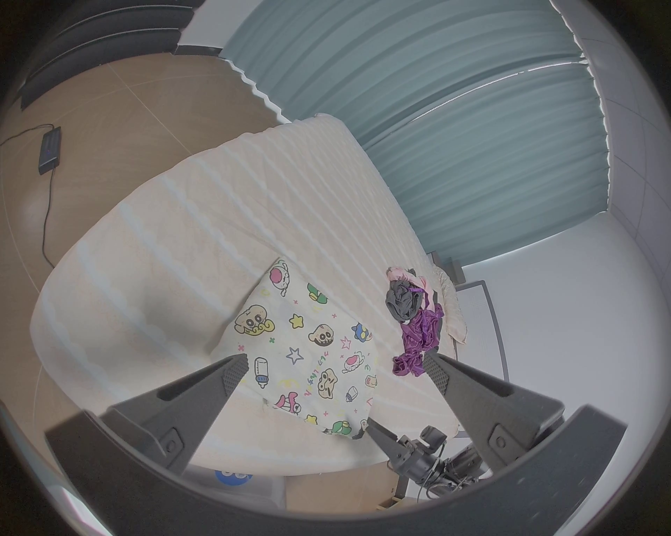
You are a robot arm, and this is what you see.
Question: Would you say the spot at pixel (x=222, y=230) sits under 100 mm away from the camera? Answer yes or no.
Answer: No.

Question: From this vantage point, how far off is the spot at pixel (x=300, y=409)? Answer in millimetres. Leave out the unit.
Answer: 214

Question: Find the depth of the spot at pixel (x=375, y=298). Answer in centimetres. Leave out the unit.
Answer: 53.1

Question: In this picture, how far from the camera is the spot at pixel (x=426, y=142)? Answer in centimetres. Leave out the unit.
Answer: 114.6

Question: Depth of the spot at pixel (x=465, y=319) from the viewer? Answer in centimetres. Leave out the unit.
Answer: 150.6

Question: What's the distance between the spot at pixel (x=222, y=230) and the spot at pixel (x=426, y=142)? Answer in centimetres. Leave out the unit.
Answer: 156.6

